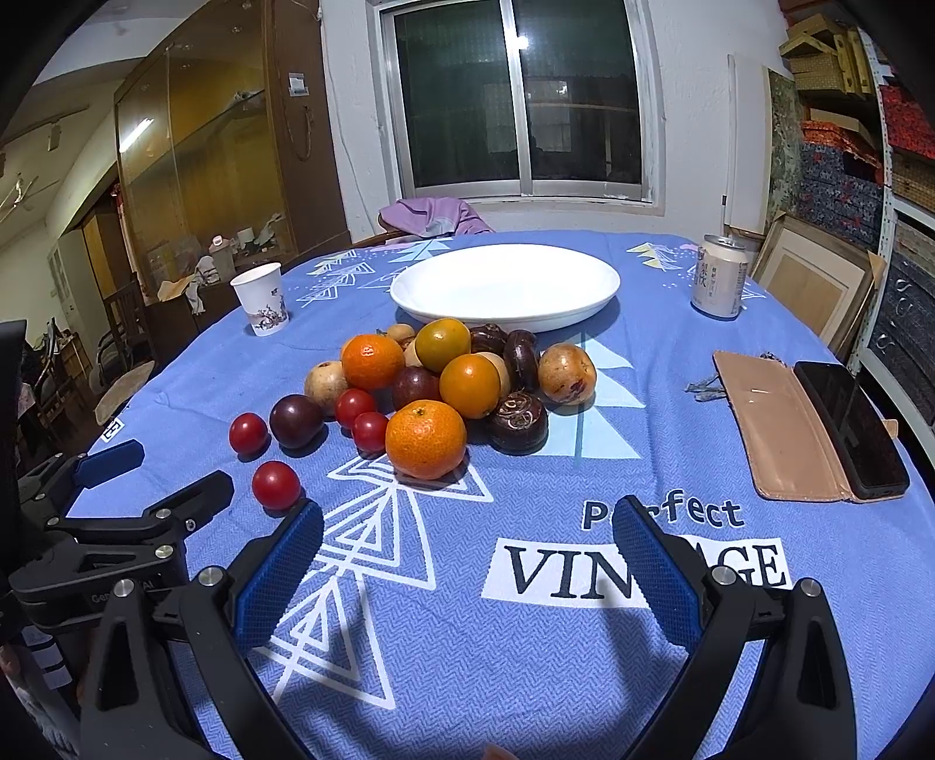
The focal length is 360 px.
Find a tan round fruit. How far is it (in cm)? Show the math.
Pixel: (566, 370)
Endpoints: (567, 343), (567, 404)
Span in pixels = 404 − 343 = 61 px
Real span ≈ 4.2 cm
Distance = focal length × real span / span in pixels = 360 × 4.2 / 61 = 24.8 cm
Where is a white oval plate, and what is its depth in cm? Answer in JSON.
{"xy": [514, 286], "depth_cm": 42.8}
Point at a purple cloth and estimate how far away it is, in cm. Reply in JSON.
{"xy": [426, 217], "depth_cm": 115.5}
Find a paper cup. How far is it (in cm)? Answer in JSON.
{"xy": [258, 289], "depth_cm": 38.0}
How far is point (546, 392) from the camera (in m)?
0.239
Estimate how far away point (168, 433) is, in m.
0.265
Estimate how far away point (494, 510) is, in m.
0.187
